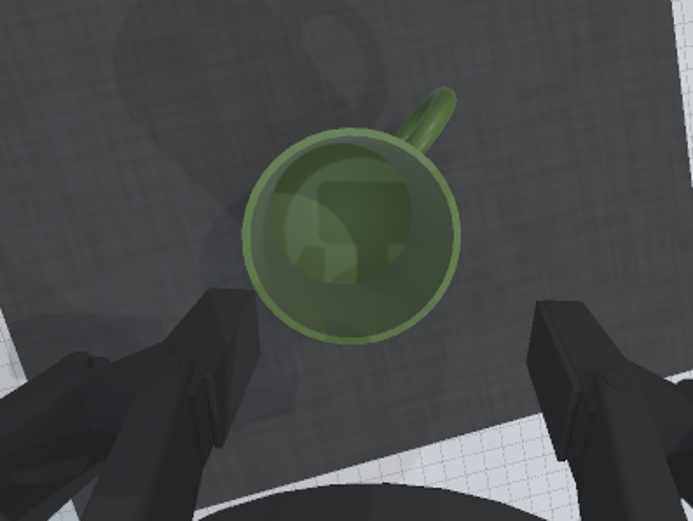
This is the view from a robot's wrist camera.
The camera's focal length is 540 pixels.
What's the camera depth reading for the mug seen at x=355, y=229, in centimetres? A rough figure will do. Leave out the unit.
31
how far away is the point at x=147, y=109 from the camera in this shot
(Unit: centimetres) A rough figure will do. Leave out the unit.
30
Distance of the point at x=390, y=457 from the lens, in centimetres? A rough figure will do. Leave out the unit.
35
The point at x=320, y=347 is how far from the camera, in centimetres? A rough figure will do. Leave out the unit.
33
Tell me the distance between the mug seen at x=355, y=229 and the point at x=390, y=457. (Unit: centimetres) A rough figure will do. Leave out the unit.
15
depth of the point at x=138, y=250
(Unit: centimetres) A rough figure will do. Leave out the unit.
31
